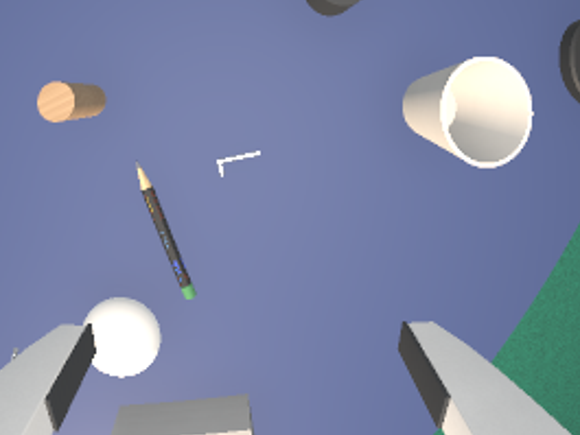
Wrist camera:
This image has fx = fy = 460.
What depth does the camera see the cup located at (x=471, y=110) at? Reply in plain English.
354 mm.
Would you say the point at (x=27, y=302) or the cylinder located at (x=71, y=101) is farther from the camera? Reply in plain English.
The point at (x=27, y=302), I'd say.
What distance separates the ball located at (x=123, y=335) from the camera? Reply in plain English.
Estimated at 327 mm.
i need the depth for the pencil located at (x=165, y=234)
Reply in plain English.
Around 364 mm.
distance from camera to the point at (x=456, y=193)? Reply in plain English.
About 399 mm from the camera.
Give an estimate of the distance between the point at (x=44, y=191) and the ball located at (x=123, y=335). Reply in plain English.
The distance is about 140 mm.
